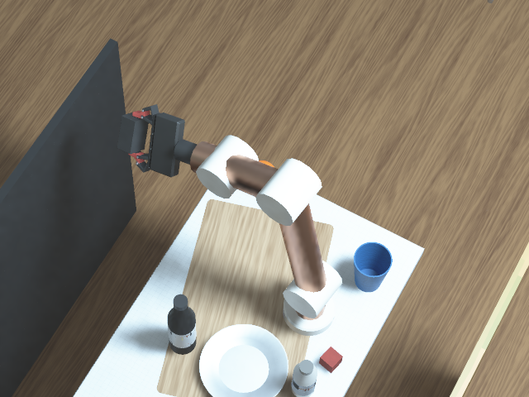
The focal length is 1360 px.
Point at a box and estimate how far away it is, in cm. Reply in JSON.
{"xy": [132, 134], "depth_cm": 286.6}
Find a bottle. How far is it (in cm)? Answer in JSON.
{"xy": [182, 326], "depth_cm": 285.3}
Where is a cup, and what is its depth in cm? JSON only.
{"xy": [371, 265], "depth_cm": 307.9}
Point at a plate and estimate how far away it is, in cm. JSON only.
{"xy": [243, 363], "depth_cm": 297.8}
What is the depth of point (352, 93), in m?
4.047
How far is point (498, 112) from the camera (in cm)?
403.5
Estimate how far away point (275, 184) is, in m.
2.597
